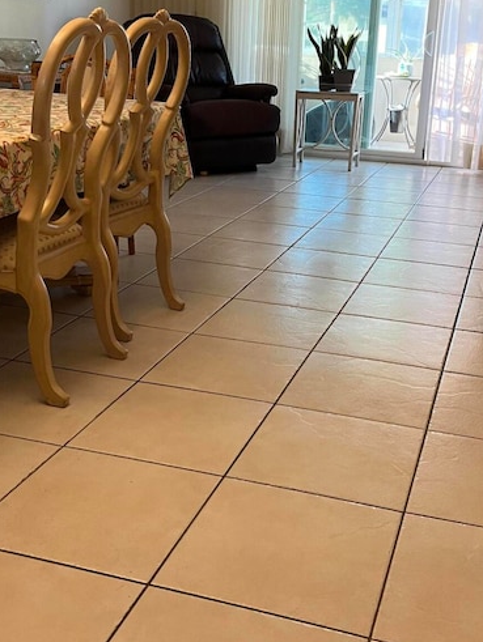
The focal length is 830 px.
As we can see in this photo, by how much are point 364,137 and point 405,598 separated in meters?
5.87

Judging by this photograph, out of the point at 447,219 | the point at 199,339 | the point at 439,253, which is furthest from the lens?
the point at 447,219

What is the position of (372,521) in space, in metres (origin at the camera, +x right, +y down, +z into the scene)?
(0.28, 0.43, 1.80)

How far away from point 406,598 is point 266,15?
5.85m

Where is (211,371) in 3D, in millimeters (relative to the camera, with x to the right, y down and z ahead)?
(-90, 152, 2520)

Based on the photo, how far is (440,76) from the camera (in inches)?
253

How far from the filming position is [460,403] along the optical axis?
2357 mm

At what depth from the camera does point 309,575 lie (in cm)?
162

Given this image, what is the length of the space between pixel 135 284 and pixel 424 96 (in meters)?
4.15

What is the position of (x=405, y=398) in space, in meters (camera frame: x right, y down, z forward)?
(0.47, 0.22, 2.39)

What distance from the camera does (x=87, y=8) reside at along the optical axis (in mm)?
6332

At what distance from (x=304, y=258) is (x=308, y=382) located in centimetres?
141

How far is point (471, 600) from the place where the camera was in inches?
61.5

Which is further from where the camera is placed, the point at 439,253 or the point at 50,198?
the point at 439,253

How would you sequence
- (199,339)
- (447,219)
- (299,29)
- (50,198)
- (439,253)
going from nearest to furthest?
(50,198)
(199,339)
(439,253)
(447,219)
(299,29)

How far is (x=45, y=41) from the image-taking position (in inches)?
229

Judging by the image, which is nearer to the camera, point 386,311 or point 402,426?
point 402,426

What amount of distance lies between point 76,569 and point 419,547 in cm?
68

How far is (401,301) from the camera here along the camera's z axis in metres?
3.24

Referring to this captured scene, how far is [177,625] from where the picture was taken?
1.49m

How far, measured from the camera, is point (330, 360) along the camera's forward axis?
2.64 meters

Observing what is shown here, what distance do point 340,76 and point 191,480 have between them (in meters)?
5.01
